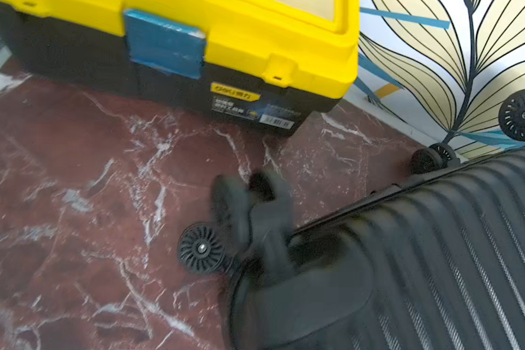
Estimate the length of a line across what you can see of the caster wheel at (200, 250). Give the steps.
True size ≈ 5.7 cm
Opposite edges: (187, 228), (213, 272)
Size in the image = √((213 - 187)² + (272 - 228)²) = 51 px
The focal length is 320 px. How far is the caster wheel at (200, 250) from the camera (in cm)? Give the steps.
Depth = focal length · true size / size in the image = 320 · 5.7 / 51 = 35.8 cm
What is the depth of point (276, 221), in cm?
19.6
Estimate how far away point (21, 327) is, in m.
0.302
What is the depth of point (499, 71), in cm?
42.7
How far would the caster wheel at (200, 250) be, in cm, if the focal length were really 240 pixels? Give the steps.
Depth = focal length · true size / size in the image = 240 · 5.7 / 51 = 26.8 cm
